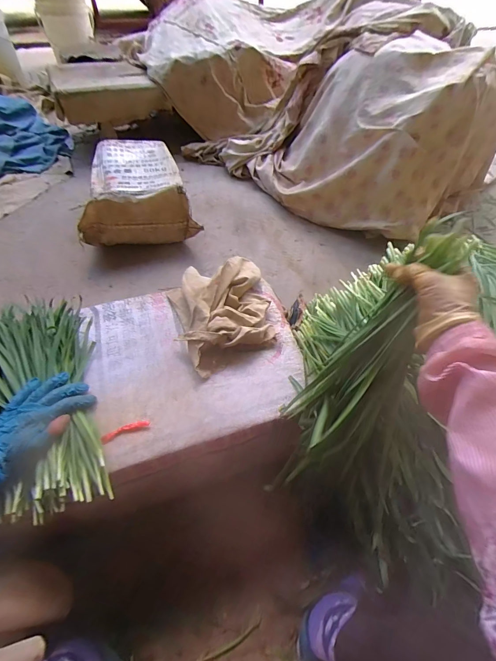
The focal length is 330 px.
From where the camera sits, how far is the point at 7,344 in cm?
55.0

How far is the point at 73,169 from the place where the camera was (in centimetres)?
142.2

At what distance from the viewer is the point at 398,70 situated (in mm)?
1019

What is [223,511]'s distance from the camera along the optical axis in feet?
2.13

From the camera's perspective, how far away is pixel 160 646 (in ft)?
1.78

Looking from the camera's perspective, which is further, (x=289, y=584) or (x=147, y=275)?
(x=147, y=275)

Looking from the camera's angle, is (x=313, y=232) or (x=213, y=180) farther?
(x=213, y=180)

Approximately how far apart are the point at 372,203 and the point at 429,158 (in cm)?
20.8

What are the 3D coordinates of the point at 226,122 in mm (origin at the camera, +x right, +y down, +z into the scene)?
(-106, -1037, 1602)

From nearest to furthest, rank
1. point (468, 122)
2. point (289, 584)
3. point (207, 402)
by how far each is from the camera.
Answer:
point (207, 402), point (289, 584), point (468, 122)

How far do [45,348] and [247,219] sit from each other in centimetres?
89.0

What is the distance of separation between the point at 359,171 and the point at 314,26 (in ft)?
3.97

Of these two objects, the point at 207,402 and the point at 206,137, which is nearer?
the point at 207,402

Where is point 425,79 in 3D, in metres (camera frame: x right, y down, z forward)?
(0.555, -0.786, 1.001)

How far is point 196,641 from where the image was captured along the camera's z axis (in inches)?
21.61

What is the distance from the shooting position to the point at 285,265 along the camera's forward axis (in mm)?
1111

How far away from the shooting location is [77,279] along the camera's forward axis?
1.17 metres

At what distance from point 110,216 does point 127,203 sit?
0.220 feet

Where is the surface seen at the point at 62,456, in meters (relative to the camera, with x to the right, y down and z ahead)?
(-0.255, 0.173, 0.452)

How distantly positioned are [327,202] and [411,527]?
1.05m

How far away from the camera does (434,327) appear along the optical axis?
1.090ft

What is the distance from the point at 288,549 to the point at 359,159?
1.14 m

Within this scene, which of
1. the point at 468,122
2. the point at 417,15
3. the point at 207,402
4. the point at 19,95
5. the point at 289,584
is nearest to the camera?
the point at 207,402
